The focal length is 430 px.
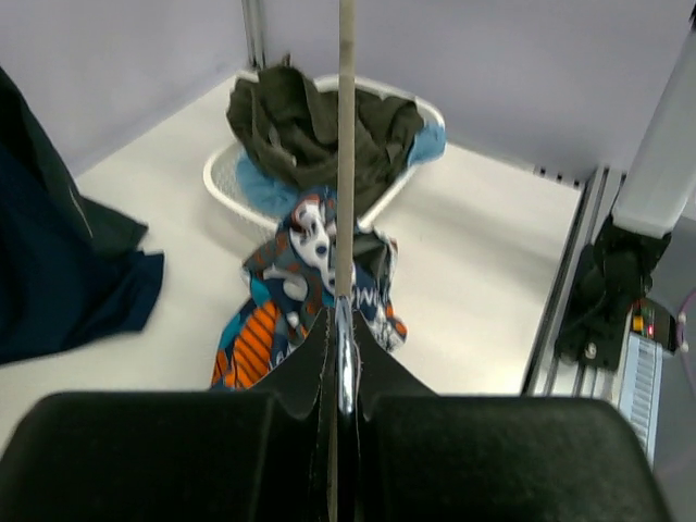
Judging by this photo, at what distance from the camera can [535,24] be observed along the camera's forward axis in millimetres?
636

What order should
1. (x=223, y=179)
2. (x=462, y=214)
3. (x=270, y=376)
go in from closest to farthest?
(x=270, y=376), (x=223, y=179), (x=462, y=214)

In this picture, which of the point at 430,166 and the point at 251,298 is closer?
the point at 251,298

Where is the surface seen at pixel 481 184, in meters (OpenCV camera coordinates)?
(0.217, -0.133, 0.698)

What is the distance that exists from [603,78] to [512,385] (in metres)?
0.496

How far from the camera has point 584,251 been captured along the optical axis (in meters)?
0.602

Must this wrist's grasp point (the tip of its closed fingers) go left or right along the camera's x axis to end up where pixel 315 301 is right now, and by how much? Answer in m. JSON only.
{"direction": "left", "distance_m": 0.029}

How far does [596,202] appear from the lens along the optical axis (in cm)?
68.0

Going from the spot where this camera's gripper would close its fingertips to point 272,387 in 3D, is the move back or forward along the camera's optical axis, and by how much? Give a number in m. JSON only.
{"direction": "back", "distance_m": 0.069}

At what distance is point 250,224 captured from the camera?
1.802 feet

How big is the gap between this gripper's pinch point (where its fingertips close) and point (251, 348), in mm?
275

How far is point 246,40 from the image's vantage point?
0.900 meters

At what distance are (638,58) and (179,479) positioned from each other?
78.2 cm

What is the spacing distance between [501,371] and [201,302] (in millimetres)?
370

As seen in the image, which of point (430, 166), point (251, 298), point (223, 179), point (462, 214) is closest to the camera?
point (251, 298)

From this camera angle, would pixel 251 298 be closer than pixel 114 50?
Yes

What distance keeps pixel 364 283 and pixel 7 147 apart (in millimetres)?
338

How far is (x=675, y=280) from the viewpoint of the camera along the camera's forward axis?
592 millimetres

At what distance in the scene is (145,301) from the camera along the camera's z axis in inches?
19.87

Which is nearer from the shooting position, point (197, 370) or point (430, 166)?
point (197, 370)

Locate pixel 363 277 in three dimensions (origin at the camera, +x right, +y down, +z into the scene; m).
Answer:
(0.012, 0.011, 0.366)

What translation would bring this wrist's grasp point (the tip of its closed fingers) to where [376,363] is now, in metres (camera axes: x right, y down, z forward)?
(0.008, 0.003, -0.056)

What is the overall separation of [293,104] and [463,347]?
1.221 feet

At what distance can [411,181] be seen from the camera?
0.692 metres

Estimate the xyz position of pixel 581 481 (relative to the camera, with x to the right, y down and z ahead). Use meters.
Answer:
(0.017, 0.016, 0.031)

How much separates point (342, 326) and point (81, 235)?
1.335 feet

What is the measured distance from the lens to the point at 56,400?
35mm
